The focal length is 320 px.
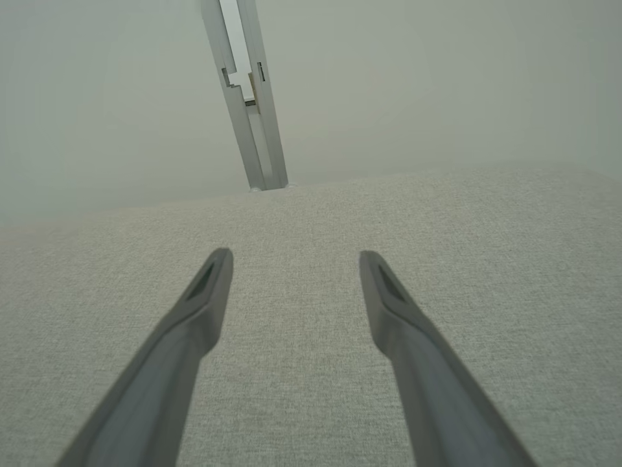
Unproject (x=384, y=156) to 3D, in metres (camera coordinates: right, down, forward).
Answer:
(0.159, -0.167, 0.711)

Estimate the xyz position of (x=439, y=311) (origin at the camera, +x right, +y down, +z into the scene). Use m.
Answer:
(0.090, 0.055, 0.231)

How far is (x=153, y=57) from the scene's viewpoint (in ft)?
1.962

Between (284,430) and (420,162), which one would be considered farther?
(420,162)

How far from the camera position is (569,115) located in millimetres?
668

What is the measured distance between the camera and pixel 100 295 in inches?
11.06

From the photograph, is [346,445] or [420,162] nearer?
[346,445]

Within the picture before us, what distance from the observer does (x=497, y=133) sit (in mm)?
687

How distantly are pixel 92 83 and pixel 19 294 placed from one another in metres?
0.521

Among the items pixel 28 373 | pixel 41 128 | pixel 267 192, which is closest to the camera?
pixel 28 373

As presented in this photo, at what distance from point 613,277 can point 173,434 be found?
0.996 feet

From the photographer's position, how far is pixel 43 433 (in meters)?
0.185

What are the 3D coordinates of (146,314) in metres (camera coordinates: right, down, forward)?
(-0.138, 0.068, 0.256)

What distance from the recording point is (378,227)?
1.055ft

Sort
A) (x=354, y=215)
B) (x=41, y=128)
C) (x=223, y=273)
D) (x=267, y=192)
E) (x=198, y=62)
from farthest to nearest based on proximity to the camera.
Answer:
1. (x=41, y=128)
2. (x=198, y=62)
3. (x=267, y=192)
4. (x=354, y=215)
5. (x=223, y=273)

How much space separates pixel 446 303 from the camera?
0.237 metres

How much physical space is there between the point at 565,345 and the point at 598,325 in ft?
0.098

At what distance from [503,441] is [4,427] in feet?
0.953

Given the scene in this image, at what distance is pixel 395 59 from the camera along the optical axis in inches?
23.95

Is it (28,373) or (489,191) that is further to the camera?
(489,191)

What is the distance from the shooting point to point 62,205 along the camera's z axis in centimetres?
78.2

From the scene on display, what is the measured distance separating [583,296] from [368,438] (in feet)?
0.587
